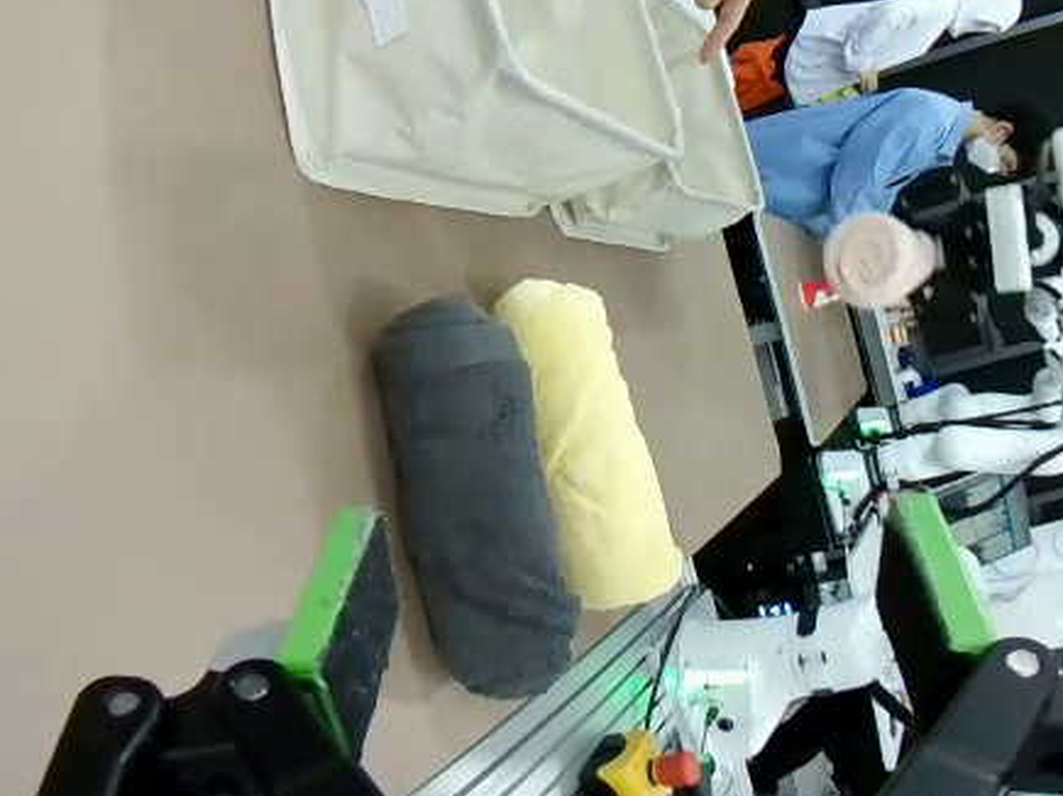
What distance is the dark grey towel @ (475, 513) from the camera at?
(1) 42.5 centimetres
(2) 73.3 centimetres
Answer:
1
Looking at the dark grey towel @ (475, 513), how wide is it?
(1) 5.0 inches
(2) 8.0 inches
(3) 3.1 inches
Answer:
3
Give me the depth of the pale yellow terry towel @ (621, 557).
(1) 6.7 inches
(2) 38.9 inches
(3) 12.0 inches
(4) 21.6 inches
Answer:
4
